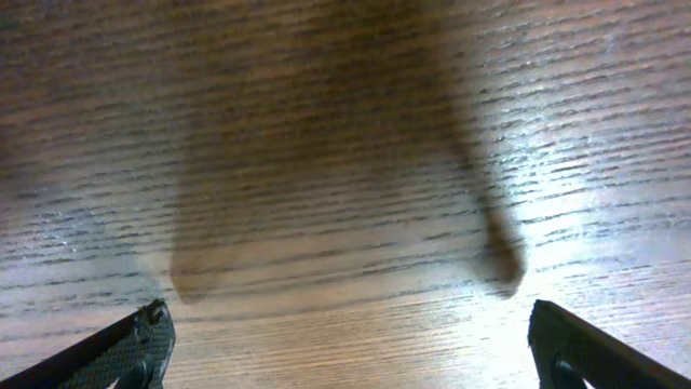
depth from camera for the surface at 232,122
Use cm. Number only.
7.4
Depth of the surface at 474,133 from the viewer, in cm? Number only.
7.6
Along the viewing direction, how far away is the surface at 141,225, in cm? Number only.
8.7
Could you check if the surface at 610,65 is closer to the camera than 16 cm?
Yes.
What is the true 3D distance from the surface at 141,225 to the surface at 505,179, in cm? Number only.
8.9
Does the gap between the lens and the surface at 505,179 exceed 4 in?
No.
